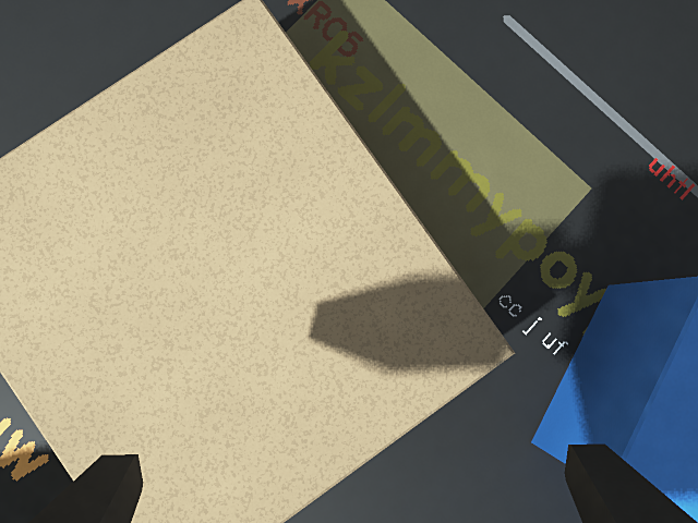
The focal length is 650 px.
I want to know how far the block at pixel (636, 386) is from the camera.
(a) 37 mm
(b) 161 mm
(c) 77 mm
(b) 161 mm
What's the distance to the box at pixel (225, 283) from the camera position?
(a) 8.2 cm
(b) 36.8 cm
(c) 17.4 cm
(c) 17.4 cm
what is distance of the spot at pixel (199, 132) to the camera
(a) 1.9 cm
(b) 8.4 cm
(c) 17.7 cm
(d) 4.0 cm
(c) 17.7 cm
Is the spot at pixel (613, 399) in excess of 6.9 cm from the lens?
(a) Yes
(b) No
(a) Yes
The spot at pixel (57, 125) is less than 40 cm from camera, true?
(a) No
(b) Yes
(b) Yes
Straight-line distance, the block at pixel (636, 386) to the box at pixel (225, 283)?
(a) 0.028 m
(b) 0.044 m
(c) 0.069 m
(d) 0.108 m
(d) 0.108 m
